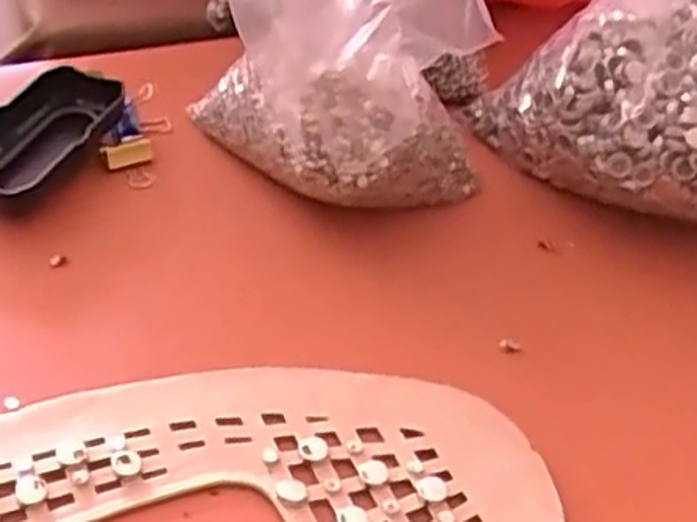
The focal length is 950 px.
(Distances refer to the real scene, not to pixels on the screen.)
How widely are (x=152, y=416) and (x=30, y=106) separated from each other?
9.94 inches

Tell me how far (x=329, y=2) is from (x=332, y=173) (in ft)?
0.285

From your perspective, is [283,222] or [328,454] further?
[283,222]

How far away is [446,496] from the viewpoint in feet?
1.229

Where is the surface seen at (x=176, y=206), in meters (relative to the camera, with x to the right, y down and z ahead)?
(-0.096, -0.031, 0.523)

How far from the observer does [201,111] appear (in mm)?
564

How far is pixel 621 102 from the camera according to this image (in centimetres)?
47.0

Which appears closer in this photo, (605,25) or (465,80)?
(605,25)

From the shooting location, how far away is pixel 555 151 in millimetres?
506

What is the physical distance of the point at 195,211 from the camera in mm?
524

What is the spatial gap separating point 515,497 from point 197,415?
13.3 cm

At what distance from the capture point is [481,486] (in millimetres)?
379

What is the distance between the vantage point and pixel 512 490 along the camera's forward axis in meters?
0.378

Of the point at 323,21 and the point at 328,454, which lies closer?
the point at 328,454

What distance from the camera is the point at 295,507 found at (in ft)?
1.196

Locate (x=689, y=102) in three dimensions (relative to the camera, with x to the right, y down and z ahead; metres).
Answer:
(0.159, -0.074, 0.458)

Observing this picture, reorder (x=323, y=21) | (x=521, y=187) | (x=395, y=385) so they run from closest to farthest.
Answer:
(x=395, y=385)
(x=323, y=21)
(x=521, y=187)

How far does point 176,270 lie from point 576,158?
0.216 m

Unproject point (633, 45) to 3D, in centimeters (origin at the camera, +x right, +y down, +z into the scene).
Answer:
(14.0, -10.6, 48.2)

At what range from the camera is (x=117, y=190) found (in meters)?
0.519

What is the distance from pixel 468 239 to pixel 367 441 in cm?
15.1

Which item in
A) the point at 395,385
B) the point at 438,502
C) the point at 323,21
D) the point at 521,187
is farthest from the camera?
the point at 521,187

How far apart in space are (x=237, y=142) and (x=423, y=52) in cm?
11.8
